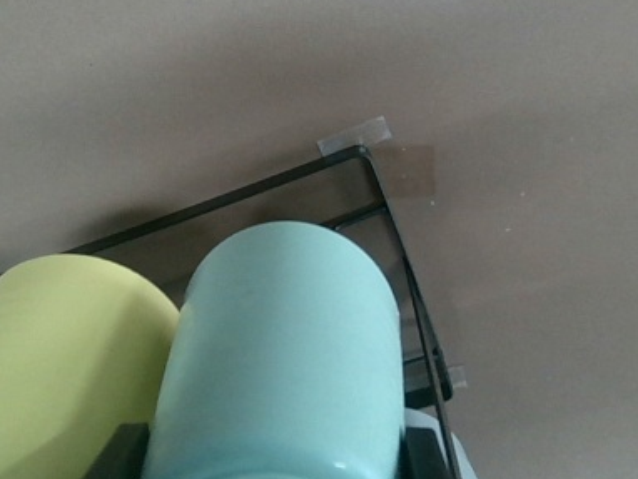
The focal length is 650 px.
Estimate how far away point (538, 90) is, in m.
0.266
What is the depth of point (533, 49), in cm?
26.0
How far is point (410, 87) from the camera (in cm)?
26.5
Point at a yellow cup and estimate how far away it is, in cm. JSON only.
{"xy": [37, 381], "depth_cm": 16.0}
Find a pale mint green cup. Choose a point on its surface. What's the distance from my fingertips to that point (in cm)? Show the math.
Where the fingertips would meet: pixel (280, 458), depth ≈ 16.4 cm
Pale mint green cup: pixel (278, 388), depth ≈ 13.1 cm
Ahead = object depth - fingertip depth = 13.1 - 16.4 = -3.3 cm
Right of the fingertips ≈ 0.2 cm
Down from the fingertips ≈ -2.6 cm
Total distance = √(ahead² + right² + down²) = √((-3.3)² + 0.2² + (-2.6)²) = 4.2 cm
